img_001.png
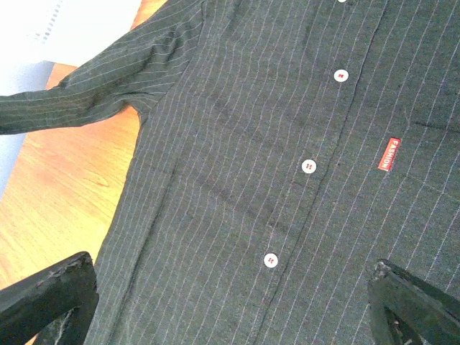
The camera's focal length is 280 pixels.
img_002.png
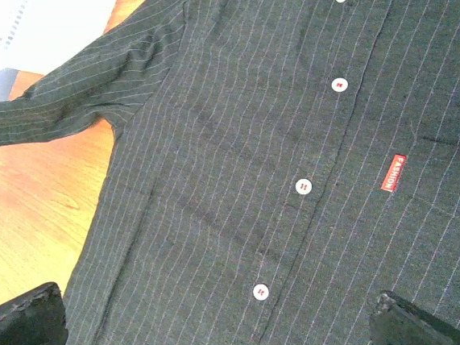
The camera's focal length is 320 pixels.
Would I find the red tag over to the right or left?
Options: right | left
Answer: right
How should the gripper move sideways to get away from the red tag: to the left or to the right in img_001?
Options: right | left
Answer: left
